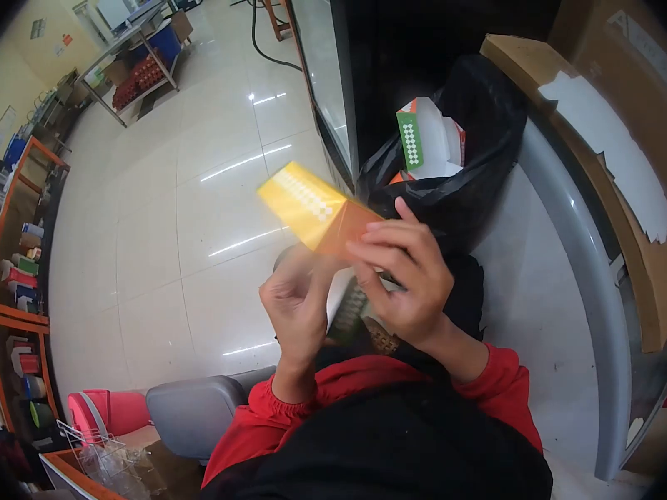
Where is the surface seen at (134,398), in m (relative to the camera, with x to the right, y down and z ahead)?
(-0.914, 0.683, 0.762)

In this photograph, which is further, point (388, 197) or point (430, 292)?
point (388, 197)

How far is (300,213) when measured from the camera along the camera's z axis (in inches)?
7.93

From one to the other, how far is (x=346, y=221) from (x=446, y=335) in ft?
0.53

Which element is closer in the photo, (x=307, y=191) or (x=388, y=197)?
(x=307, y=191)

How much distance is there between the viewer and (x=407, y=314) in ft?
0.64

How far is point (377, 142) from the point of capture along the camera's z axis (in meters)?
0.55

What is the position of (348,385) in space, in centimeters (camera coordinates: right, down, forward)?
(2.7, 24.2, 41.7)

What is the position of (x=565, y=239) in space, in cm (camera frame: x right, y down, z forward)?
(35.7, -1.5, 27.5)

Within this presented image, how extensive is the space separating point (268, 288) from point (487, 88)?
0.46 meters

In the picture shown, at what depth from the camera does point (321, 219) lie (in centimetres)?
19.7

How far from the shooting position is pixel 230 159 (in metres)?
1.41

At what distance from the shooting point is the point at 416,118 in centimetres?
38.1

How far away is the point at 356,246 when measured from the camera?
195 millimetres

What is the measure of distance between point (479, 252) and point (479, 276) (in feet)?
0.19

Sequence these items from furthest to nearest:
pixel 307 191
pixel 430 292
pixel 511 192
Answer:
pixel 511 192, pixel 307 191, pixel 430 292

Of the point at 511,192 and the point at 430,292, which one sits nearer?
the point at 430,292

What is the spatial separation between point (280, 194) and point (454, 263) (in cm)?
52.4

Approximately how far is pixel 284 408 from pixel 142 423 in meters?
1.14

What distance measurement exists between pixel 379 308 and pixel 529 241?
1.179ft

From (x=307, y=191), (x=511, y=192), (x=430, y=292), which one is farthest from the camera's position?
(x=511, y=192)

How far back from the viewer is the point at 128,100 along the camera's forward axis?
1.42 meters

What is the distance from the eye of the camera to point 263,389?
1.011 ft
